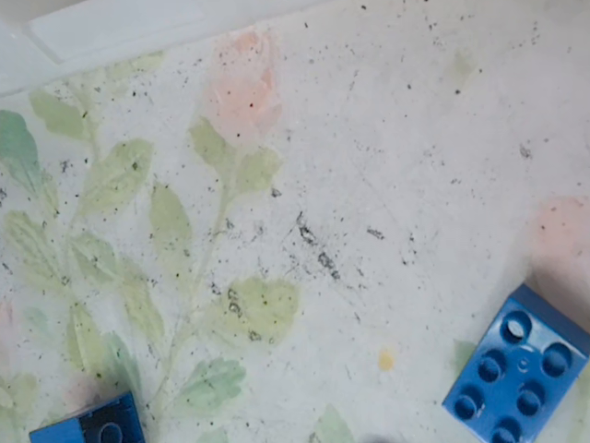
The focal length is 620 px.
Operator: Looking at this photo, what's the depth of point <569, 118>?
Robot: Roughly 20.4 centimetres.
Operator: Looking at this photo, what's the depth of point <95, 124>?
Robot: Roughly 34.0 centimetres.
Operator: Looking at this photo, what's the depth of point <401, 388>?
Robot: Roughly 25.5 centimetres.
Operator: Looking at this photo, what's the depth of point <451, 94>?
Robot: Roughly 22.7 centimetres.
Operator: Looking at this photo, what's the depth of point <285, 216>?
Robot: Roughly 27.8 centimetres.
Operator: Looking at this photo, what's the depth of point <241, 348>?
Robot: Roughly 30.1 centimetres.
